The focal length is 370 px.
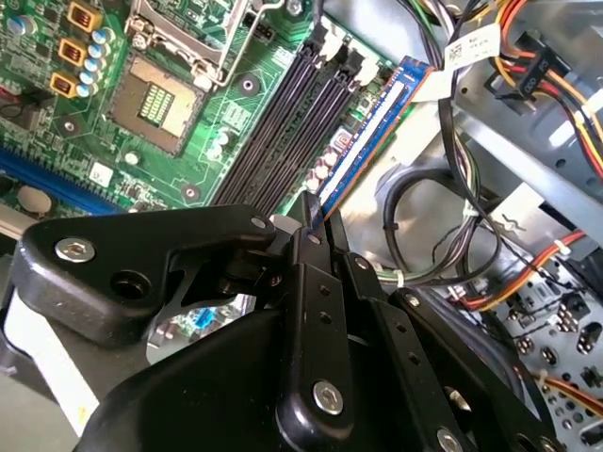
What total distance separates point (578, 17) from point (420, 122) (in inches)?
3.30

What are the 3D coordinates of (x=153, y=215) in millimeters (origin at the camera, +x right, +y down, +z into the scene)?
(-35, -2, 89)

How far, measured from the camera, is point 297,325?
0.249 ft

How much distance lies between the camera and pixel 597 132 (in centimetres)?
19.0

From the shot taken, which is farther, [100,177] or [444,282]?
[100,177]

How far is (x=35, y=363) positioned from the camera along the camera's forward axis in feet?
0.22

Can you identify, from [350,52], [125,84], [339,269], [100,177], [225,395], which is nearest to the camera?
[225,395]

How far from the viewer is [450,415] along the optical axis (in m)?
0.07

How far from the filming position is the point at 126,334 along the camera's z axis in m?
0.07

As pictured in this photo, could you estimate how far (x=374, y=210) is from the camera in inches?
9.60

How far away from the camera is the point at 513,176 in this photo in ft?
0.74

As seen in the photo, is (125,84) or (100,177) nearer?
(125,84)

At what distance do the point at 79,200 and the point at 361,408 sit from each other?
218 mm

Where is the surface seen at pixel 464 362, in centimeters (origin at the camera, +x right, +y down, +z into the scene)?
(4.1, 3.4, 9.3)

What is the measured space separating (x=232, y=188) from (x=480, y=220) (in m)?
0.14

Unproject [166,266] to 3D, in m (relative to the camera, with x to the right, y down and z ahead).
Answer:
(-0.028, 0.008, 0.077)

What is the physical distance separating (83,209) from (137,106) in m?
0.08

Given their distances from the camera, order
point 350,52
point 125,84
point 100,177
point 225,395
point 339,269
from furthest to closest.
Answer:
1. point 100,177
2. point 125,84
3. point 350,52
4. point 339,269
5. point 225,395

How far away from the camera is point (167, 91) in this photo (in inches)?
7.81

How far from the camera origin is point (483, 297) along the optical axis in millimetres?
211

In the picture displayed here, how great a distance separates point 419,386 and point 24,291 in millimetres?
75

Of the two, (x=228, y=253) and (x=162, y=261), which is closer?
(x=162, y=261)

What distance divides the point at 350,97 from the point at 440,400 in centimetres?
15.7
